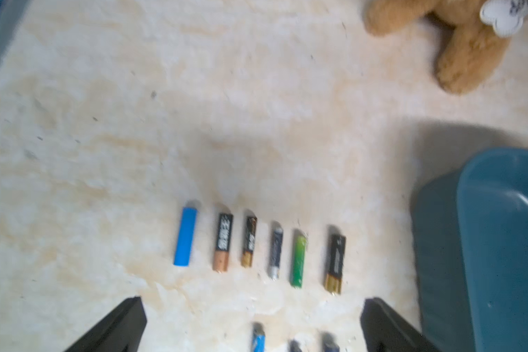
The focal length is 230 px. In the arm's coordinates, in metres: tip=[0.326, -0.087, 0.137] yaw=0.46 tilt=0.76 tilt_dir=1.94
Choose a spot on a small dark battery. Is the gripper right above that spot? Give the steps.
Small dark battery: pixel (220, 266)
Spot straight below the gripper: (248, 275)
Offset right in the image ≈ -0.026 m
Offset up in the image ≈ 0.009 m
Image right, in the arm's axes = (cos(yaw), sin(yaw)) = (cos(0.46), sin(0.46)) = (0.896, 0.444)
Image up, in the arm's axes = (-sin(yaw), cos(yaw)) = (-0.444, 0.896)
Move = offset right × image right + offset up × image up = -0.026 × (0.896, 0.444) + 0.009 × (-0.444, 0.896) = (-0.027, -0.003) m
New position = tip + move = (0.326, -0.087) + (-0.027, -0.003) = (0.299, -0.090) m
Length of the move = √((-0.027)² + (-0.003)²) = 0.027 m
Lined up (within 0.02 m)? 0.027 ≥ 0.02, so no
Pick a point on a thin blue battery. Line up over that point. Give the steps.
Thin blue battery: pixel (185, 239)
Spot straight below the gripper: (248, 275)
Offset right in the image ≈ -0.056 m
Offset up in the image ≈ 0.030 m
Image right, in the arm's axes = (cos(yaw), sin(yaw)) = (cos(0.46), sin(0.46)) = (0.896, 0.444)
Image up, in the arm's axes = (-sin(yaw), cos(yaw)) = (-0.444, 0.896)
Move = offset right × image right + offset up × image up = -0.056 × (0.896, 0.444) + 0.030 × (-0.444, 0.896) = (-0.063, 0.002) m
New position = tip + move = (0.326, -0.087) + (-0.063, 0.002) = (0.263, -0.085) m
Length of the move = √((-0.063)² + 0.002²) = 0.063 m
Already lined up (within 0.02 m)? 0.063 ≥ 0.02, so no
